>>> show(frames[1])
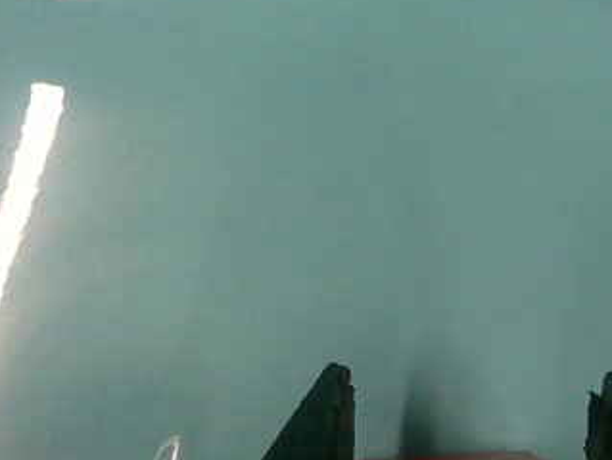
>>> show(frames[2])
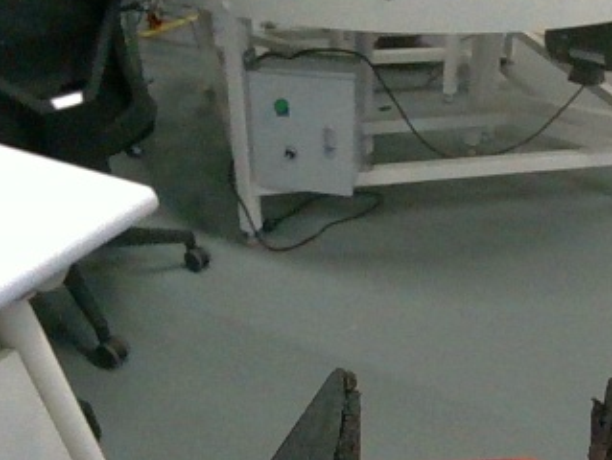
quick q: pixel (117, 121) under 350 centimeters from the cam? Yes
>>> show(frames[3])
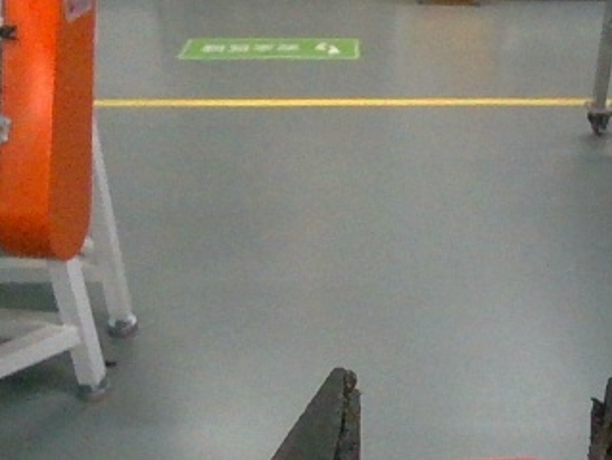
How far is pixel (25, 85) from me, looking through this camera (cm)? 117.9
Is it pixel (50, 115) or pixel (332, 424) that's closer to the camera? pixel (332, 424)
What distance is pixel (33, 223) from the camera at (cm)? 118.3
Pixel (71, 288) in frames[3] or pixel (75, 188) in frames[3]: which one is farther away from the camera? pixel (71, 288) in frames[3]
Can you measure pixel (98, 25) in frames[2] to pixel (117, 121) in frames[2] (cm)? 18.9
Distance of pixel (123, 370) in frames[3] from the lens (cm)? 166.8
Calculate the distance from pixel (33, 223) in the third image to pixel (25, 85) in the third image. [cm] 20.2
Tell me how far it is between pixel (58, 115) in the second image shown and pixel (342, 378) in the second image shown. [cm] 144.6
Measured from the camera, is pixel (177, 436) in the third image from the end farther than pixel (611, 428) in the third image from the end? Yes
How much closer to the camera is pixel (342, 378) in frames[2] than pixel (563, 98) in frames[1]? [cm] 3.7
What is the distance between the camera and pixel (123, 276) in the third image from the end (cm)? 13.2
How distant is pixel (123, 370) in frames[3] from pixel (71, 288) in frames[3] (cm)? 28.2
